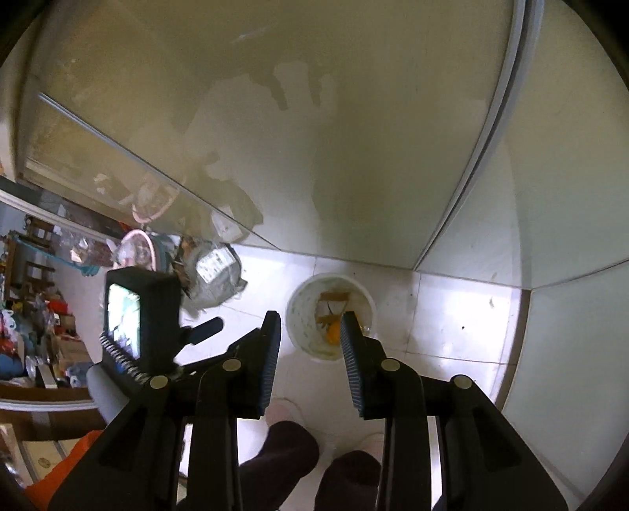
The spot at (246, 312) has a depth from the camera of twenty-eight inches.
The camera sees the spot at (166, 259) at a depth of thirty-one inches.
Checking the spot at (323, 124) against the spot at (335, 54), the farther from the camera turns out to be the spot at (323, 124).
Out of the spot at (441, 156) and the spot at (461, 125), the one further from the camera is the spot at (441, 156).
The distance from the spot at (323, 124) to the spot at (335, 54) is two inches.
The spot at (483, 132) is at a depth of three inches.
